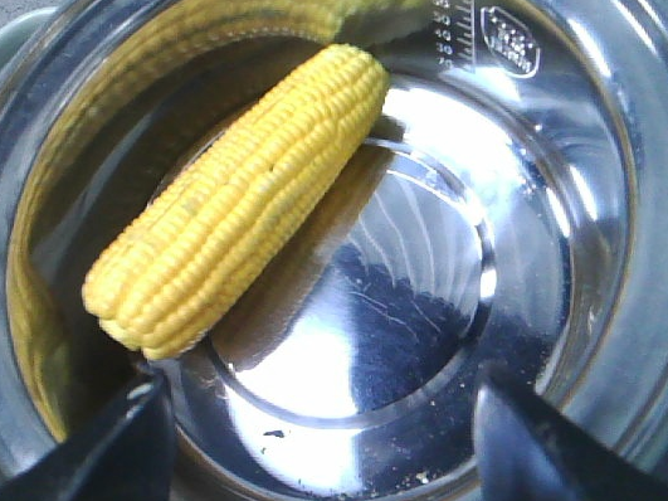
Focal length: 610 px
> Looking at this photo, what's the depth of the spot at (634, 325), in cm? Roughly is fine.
15 cm
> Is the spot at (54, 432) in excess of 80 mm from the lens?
yes
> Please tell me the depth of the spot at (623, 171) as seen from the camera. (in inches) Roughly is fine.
7 in
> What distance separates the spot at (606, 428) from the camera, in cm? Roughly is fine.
14 cm
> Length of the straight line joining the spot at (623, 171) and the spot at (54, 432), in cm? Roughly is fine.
18 cm
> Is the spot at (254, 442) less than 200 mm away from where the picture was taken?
no
